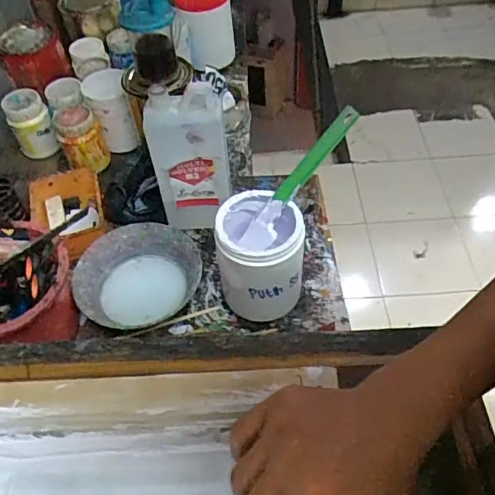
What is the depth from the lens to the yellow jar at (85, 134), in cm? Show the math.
Edge pixels: (73, 106), (97, 174)
Actual size parallel to the image plane ≈ 11.6 cm
Size in pixels = √((97 - 73)² + (174 - 106)²) = 72 px
Focal length ≈ 510 px
Depth = focal length · actual size / size in pixels = 510 · 11.6 / 72 = 82.2 cm
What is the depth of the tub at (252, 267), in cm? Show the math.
Edge pixels: (259, 190), (259, 322)
Actual size parallel to the image plane ≈ 16.2 cm
Size in pixels = 322 - 190 = 132 px
Depth = focal length · actual size / size in pixels = 510 · 16.2 / 132 = 62.6 cm
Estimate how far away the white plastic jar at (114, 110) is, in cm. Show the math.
Edge pixels: (100, 70), (122, 153)
Actual size parallel to the image plane ≈ 14.2 cm
Size in pixels = √((122 - 100)² + (153 - 70)²) = 86 px
Depth = focal length · actual size / size in pixels = 510 · 14.2 / 86 = 84.2 cm
